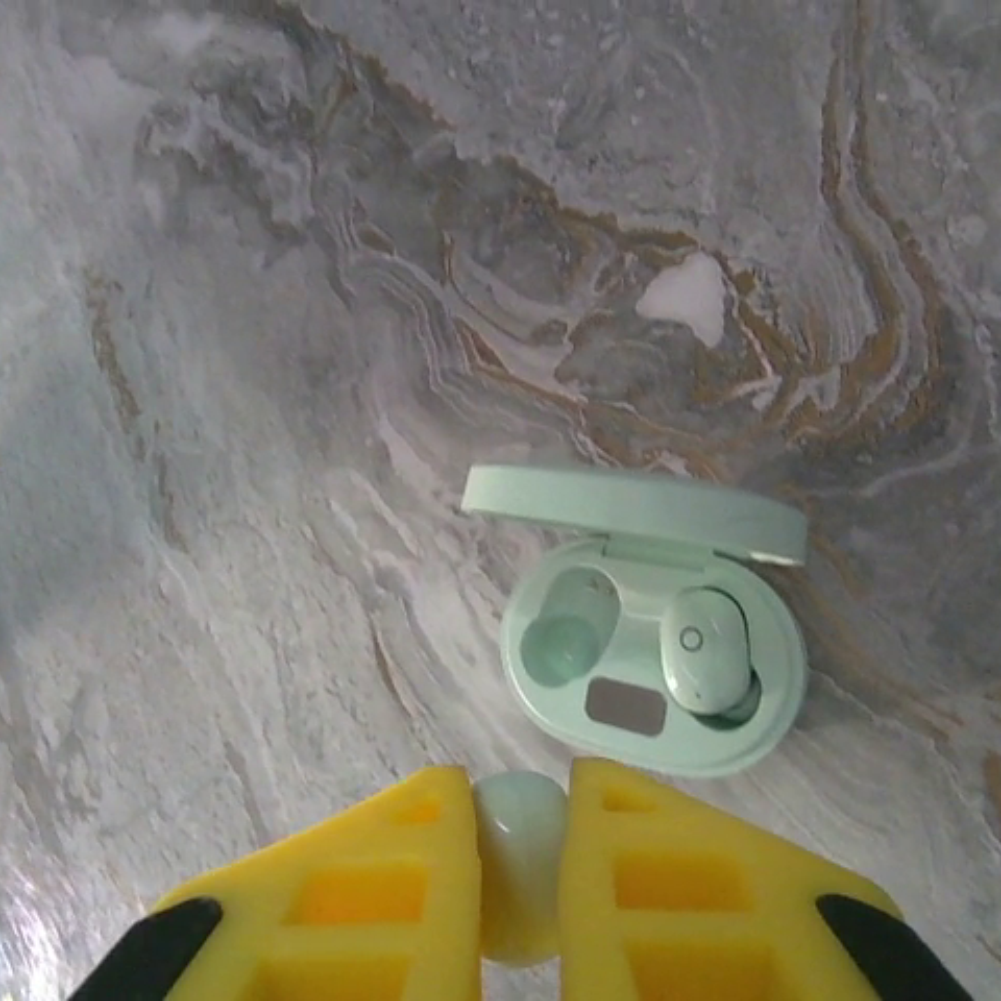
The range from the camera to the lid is 121 mm.
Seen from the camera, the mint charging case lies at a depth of 159 mm.
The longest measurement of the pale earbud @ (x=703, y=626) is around 22 mm.
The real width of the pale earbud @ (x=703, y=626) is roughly 15 mm.
